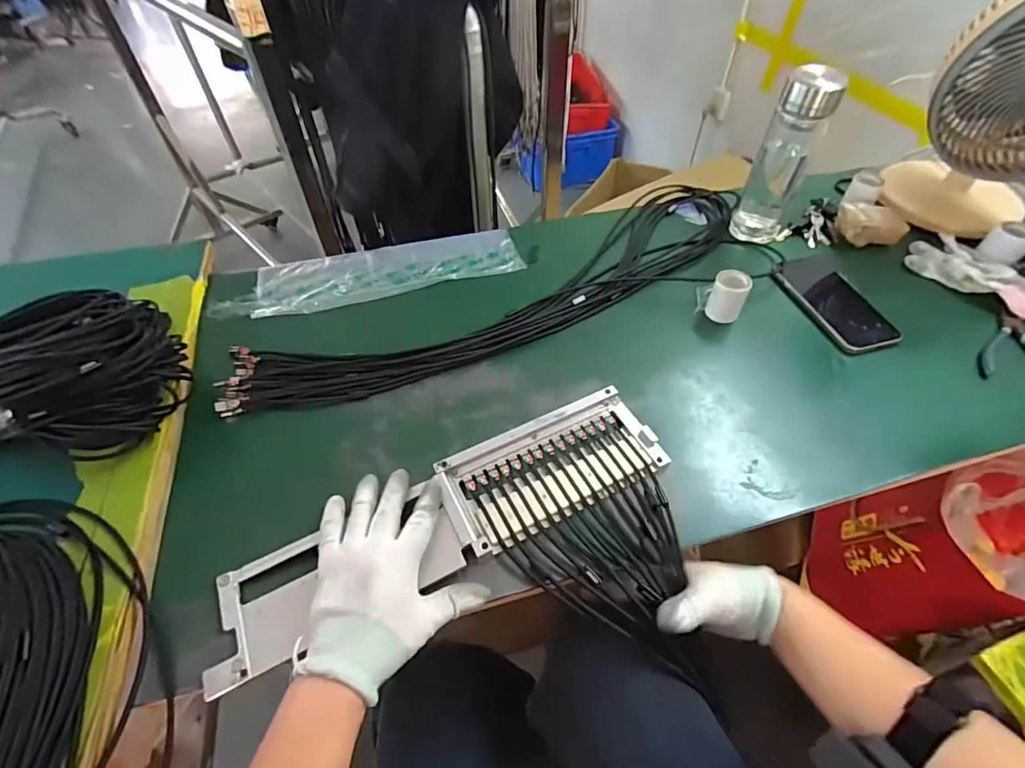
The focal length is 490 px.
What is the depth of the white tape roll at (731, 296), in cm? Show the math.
Opposite edges: (738, 270), (715, 323)
True span: about 6.9 cm
Apparent span = sqrt((738 - 715)^2 + (323 - 270)^2) = 58 px
Depth = focal length * true span / apparent span = 490 * 6.9 / 58 = 58.3 cm
